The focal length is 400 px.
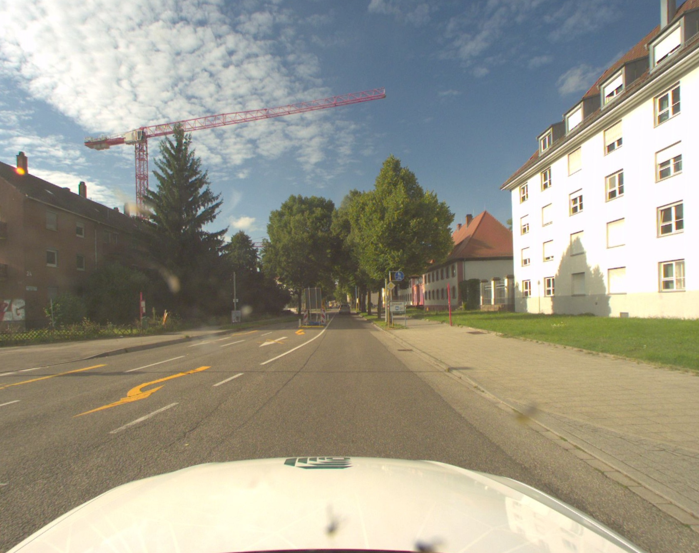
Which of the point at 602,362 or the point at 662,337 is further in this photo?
the point at 662,337

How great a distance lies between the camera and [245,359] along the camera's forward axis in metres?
11.7

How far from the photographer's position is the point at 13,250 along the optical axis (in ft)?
83.7

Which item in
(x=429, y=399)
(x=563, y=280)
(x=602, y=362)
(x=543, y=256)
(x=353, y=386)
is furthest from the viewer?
(x=543, y=256)

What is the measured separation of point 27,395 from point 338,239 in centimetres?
5214

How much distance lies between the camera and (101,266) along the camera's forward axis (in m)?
34.6

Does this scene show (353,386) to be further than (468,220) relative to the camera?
No

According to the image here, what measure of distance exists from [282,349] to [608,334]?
36.4 feet

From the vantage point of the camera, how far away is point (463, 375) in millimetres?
8775

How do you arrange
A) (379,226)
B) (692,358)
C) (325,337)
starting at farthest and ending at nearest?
(379,226)
(325,337)
(692,358)

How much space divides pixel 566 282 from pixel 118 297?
107 ft

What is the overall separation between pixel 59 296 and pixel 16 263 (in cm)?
419

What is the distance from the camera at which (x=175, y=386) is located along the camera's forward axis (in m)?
7.56

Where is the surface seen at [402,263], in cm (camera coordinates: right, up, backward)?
(327, 75, -2644)

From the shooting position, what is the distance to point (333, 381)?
8226 mm

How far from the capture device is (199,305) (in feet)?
115

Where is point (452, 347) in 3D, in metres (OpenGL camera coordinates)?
(3.46, -2.43, -14.06)

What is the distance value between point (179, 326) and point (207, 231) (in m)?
16.2

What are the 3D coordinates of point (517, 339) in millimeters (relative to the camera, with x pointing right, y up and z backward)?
(6172, -2367, -15560)

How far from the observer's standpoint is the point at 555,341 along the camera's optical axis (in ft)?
45.1

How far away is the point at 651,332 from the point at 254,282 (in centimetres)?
4845

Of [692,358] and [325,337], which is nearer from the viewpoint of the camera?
[692,358]

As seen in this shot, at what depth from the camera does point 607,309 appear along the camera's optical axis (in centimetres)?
2561
